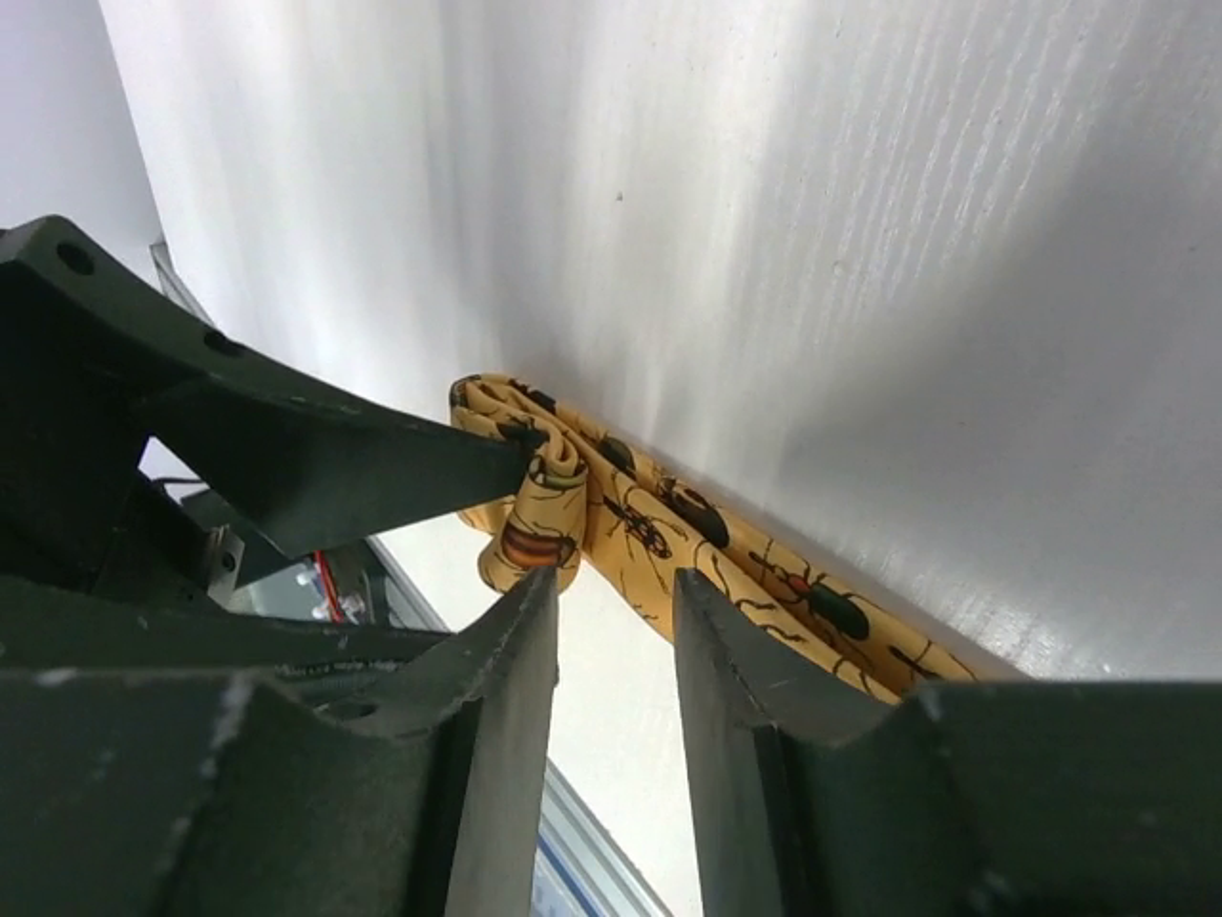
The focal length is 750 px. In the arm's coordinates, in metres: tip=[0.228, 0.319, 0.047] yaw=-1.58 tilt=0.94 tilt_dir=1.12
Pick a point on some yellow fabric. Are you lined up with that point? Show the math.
Yellow fabric: at (596, 497)
Where the gripper would land if lowered straight down: (687, 512)
Error right in the image: about -0.031 m
Error up in the image: about -0.011 m, ignoring height (the point only appears above the landing spot because of the viewpoint)
Image right, in the arm's axes = (cos(yaw), sin(yaw)) = (cos(-1.58), sin(-1.58)) = (-0.009, -1.000)
Image up, in the arm's axes = (-sin(yaw), cos(yaw)) = (1.000, -0.009)
Move = error right * image right + error up * image up = -0.031 * (-0.009, -1.000) + (-0.011) * (1.000, -0.009) = (-0.011, 0.031) m
Target = tip + move = (0.228, 0.319) + (-0.011, 0.031) = (0.217, 0.350) m
Distance to move = sqrt((-0.011)^2 + 0.031^2) = 0.033 m
Lined up (within 0.02 m)? 0.033 >= 0.02, so no
